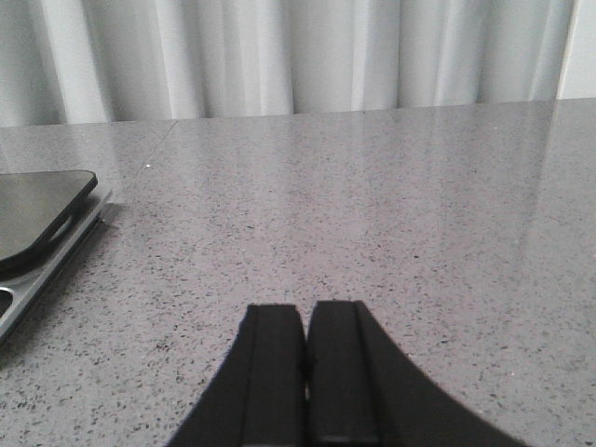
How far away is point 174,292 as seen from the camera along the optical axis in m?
0.282

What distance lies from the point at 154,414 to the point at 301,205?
222 millimetres

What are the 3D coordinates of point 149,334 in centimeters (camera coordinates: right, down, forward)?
(-7.9, 6.6, 24.9)

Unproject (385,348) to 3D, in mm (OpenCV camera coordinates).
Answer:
(17, 26, 87)

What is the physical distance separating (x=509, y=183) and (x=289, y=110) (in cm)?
36.5

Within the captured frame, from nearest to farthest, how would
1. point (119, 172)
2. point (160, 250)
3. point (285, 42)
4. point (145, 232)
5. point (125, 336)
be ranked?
1. point (125, 336)
2. point (160, 250)
3. point (145, 232)
4. point (119, 172)
5. point (285, 42)

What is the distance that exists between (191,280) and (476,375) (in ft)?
0.568

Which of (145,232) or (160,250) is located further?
(145,232)

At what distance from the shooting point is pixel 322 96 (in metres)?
0.706

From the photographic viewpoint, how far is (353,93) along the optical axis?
2.273 ft

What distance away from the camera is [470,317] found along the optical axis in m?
0.251

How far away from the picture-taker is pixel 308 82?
0.695 metres

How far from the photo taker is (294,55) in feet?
2.208

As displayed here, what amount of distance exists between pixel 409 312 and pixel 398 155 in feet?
0.892

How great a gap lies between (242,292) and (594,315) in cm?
19.6

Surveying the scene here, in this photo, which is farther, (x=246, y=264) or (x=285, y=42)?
(x=285, y=42)

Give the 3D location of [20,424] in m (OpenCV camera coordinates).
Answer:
(-0.119, 0.092, 0.200)

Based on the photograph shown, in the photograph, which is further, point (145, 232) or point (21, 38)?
point (21, 38)

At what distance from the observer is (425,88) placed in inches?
27.63

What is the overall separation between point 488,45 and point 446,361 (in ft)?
1.968

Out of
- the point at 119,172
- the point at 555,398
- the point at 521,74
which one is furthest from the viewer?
the point at 521,74

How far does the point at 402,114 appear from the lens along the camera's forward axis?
65.3cm

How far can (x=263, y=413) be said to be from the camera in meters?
0.072
